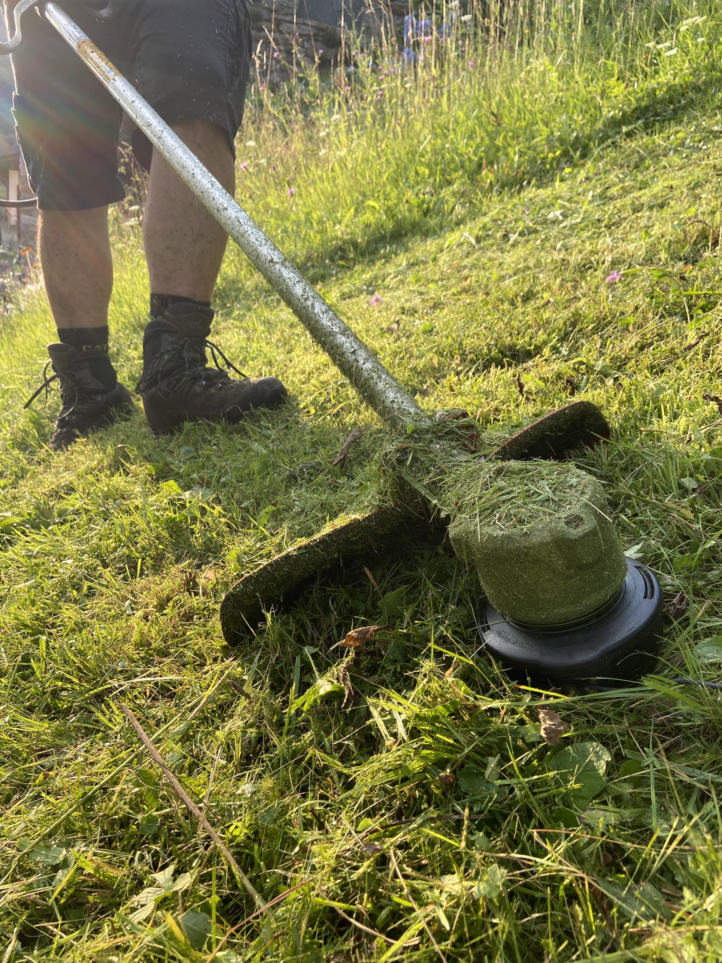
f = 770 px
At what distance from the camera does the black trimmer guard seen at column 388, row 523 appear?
28.3 in.

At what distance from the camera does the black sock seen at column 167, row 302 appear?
47.5 in.

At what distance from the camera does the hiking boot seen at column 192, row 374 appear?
48.5 in.

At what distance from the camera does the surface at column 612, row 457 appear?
32.3 in.

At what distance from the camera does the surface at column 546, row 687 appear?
23.6 in.

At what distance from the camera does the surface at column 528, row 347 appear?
44.1 in.

